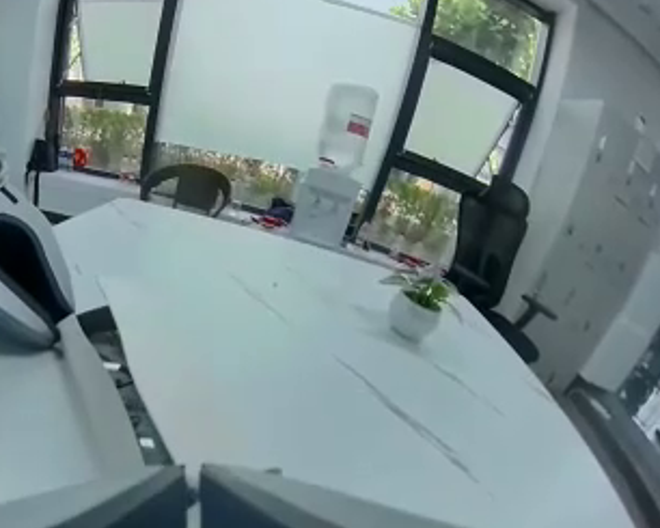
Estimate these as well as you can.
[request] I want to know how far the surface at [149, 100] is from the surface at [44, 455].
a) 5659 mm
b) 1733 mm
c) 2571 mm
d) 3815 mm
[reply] c) 2571 mm
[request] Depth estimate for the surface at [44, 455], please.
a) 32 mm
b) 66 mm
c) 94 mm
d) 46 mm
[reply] c) 94 mm
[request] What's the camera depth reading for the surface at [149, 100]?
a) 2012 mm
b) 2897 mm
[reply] a) 2012 mm
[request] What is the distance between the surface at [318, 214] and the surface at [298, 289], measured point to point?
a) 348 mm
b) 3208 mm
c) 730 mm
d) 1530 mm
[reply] d) 1530 mm
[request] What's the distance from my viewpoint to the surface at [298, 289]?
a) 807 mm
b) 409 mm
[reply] b) 409 mm
